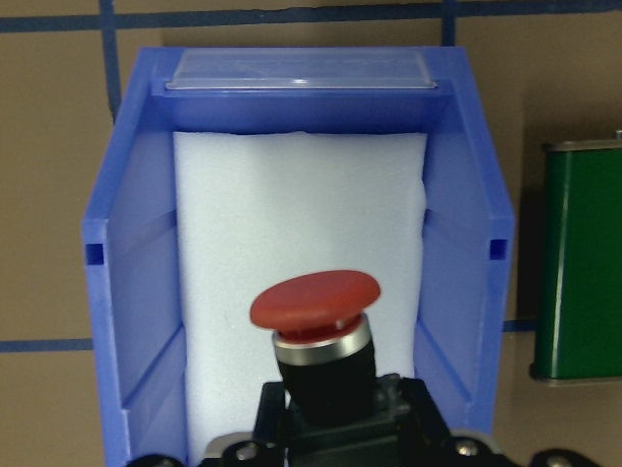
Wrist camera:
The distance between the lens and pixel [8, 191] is 34.8 centimeters.
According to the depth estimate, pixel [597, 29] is 33.6 centimeters from the camera.
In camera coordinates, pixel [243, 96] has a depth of 27.9 centimeters.
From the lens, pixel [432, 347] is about 30.0 centimeters away.
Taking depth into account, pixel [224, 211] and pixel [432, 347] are 16.5 centimeters apart.
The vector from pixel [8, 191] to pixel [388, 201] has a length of 27.7 centimeters.
